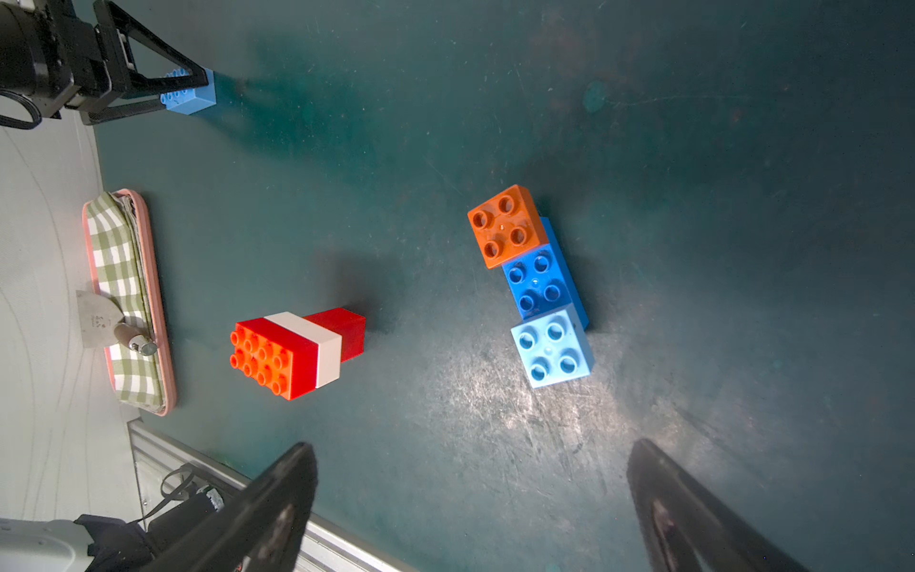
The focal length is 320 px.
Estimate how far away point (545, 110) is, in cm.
19.1
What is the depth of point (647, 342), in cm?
17.9
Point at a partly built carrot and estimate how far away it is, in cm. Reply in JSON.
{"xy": [298, 346], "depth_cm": 21.2}
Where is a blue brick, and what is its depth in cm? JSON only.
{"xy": [540, 282], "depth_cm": 18.3}
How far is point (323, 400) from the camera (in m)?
0.315
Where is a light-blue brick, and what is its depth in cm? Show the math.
Location: (552, 346)
Endpoints: (522, 360), (585, 337)
Apparent size = sqrt((585 - 522)^2 + (360 - 337)^2) = 67 px
Real size: about 3.4 cm
Distance = focal length * real size / apparent size = 320 * 3.4 / 67 = 16.2 cm
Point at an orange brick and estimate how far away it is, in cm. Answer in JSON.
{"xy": [503, 225], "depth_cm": 17.1}
